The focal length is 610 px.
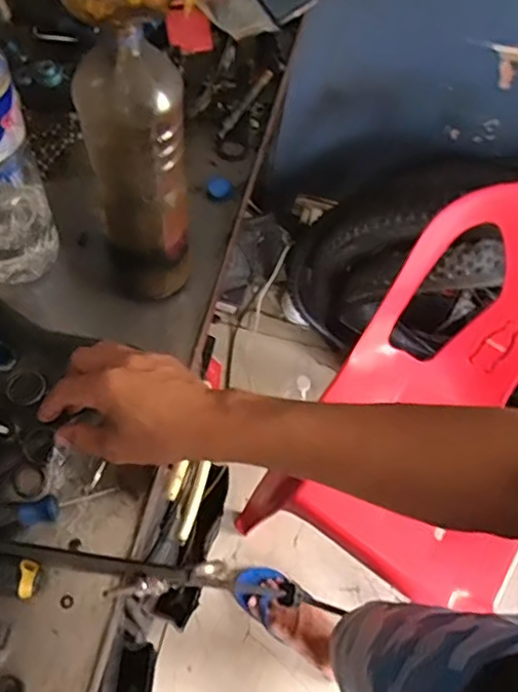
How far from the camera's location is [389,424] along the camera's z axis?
43.6 centimetres

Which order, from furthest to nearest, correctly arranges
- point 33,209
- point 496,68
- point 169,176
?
point 496,68 > point 33,209 > point 169,176

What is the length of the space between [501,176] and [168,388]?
1.032 meters

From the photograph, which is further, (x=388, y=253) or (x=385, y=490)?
(x=388, y=253)

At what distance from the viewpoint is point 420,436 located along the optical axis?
428 mm

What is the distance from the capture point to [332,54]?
1088mm

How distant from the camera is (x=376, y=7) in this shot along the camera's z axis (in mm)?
987

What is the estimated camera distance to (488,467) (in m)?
0.411

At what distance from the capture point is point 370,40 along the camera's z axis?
1043 mm

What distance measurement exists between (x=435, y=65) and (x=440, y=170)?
211 mm

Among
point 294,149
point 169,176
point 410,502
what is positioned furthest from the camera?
point 294,149

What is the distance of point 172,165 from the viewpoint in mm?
509

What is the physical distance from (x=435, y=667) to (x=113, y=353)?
0.400m

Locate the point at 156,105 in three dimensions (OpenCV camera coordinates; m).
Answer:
(-0.079, -0.186, 0.454)

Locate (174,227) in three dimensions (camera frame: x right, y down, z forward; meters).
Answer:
(-0.080, -0.112, 0.567)

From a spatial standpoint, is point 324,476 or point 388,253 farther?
point 388,253

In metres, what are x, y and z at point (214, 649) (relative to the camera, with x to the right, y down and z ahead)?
(-0.090, 0.595, 1.259)

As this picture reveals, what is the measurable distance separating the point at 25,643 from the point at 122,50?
46.0 centimetres

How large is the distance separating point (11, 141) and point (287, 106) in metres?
0.846

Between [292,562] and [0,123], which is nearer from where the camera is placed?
[0,123]

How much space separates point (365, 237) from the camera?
118.1 cm

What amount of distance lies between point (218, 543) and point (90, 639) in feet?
2.888

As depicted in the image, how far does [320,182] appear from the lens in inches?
53.94
